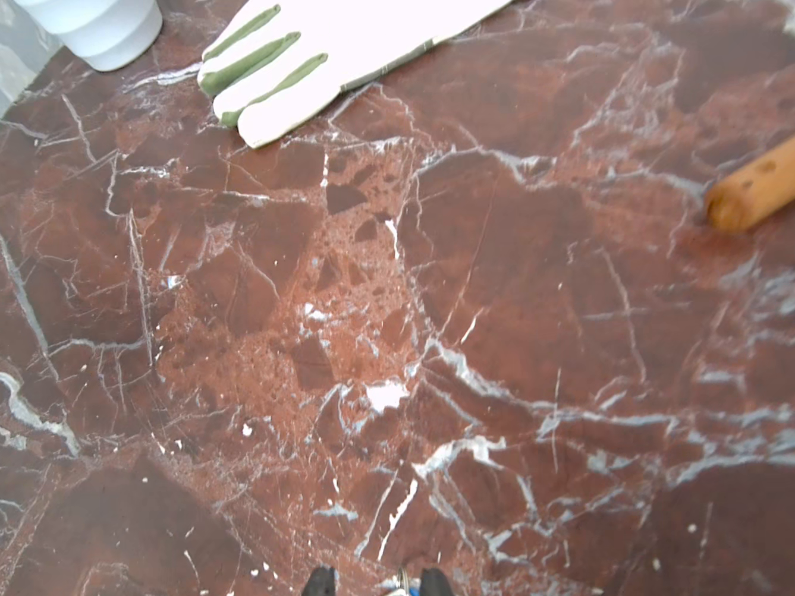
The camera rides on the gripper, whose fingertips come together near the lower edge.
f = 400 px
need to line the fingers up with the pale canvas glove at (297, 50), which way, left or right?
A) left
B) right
A

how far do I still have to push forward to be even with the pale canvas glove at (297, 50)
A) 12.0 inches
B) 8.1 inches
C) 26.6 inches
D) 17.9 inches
A

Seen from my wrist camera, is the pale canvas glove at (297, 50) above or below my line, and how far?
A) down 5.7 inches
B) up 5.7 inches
B

